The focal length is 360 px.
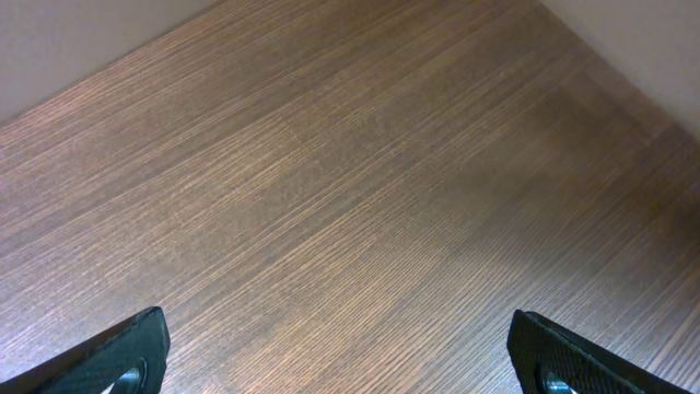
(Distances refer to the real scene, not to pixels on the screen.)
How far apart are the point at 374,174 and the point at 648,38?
1.014 feet

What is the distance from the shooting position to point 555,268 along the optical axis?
0.311 m

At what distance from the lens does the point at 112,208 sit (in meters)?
0.298

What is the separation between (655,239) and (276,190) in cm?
35.2

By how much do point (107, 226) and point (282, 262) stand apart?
0.149 meters

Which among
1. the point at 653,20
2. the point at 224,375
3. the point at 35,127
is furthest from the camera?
the point at 653,20

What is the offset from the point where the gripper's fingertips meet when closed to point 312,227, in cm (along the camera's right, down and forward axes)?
(-3.0, -0.8, 21.2)

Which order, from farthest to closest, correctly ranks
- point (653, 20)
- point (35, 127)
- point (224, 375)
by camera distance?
1. point (653, 20)
2. point (35, 127)
3. point (224, 375)

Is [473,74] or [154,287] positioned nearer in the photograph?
[154,287]

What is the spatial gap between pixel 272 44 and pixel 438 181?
214mm

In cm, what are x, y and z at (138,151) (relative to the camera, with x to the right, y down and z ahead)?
(-18.6, -3.9, 31.4)

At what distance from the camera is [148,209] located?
300mm

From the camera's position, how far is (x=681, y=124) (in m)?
0.365

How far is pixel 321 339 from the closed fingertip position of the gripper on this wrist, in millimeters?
203

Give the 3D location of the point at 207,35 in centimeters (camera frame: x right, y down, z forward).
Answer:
(-14.1, -16.1, 35.5)

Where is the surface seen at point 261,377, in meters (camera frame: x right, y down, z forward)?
(-0.065, 0.138, 0.269)

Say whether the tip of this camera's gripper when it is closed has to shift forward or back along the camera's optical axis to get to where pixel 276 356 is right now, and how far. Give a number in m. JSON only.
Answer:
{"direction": "forward", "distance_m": 0.180}

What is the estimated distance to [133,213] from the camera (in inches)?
11.73

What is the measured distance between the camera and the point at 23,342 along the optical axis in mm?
264

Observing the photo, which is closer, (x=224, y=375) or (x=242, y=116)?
(x=224, y=375)

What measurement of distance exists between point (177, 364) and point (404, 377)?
0.571 feet

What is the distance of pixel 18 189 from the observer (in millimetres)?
296

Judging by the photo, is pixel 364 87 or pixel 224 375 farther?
pixel 364 87

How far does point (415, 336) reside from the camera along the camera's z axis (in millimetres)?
286

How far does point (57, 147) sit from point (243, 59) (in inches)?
7.20

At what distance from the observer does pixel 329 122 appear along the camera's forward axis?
13.27 inches

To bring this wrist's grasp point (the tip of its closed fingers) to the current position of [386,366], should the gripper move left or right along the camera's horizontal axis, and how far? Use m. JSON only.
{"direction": "right", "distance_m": 0.032}
